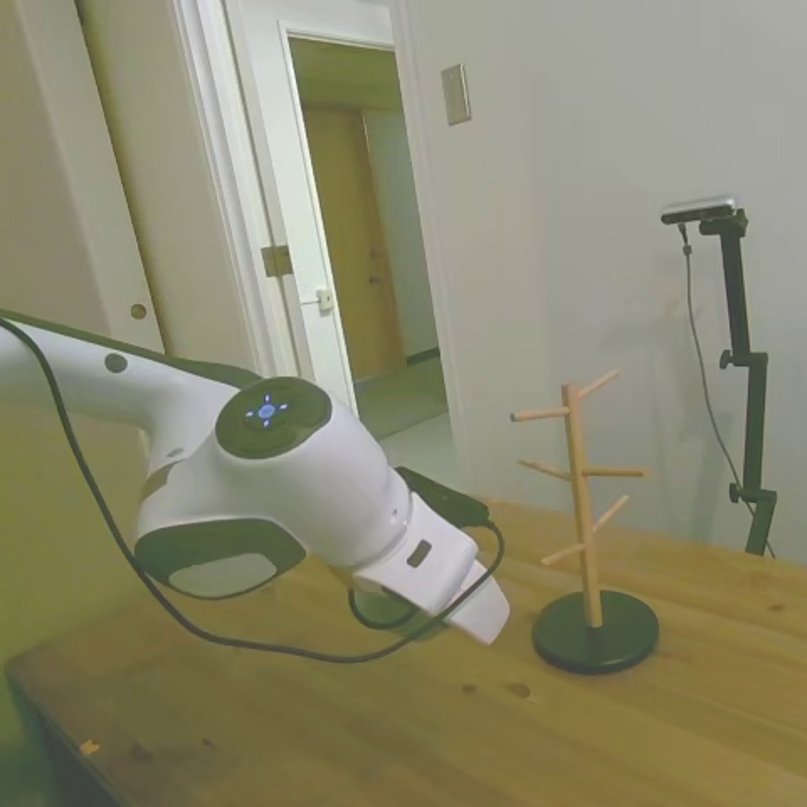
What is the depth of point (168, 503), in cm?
42.3
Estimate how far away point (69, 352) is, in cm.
43.9
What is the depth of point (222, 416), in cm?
41.3
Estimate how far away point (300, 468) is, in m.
0.401
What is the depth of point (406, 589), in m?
0.473
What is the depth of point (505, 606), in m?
0.527
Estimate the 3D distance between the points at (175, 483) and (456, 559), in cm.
20.0
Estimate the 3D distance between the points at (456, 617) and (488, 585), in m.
0.035
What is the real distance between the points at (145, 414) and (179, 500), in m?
0.102
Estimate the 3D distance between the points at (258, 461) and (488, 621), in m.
0.228
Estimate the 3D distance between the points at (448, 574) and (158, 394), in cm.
25.0
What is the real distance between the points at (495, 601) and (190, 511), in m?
0.234
